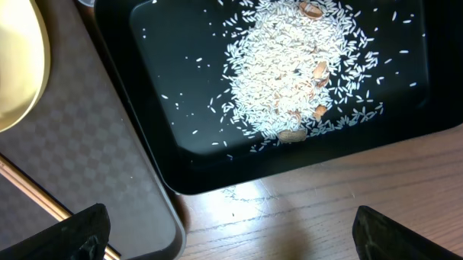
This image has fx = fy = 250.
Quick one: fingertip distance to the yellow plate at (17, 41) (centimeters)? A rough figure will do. Something like 27 cm.
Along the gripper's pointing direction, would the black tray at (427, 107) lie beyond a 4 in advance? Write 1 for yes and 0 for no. 1
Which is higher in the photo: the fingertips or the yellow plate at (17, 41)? In the photo, the yellow plate at (17, 41) appears higher than the fingertips.
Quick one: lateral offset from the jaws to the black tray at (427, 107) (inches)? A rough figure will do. That's 8 in right.
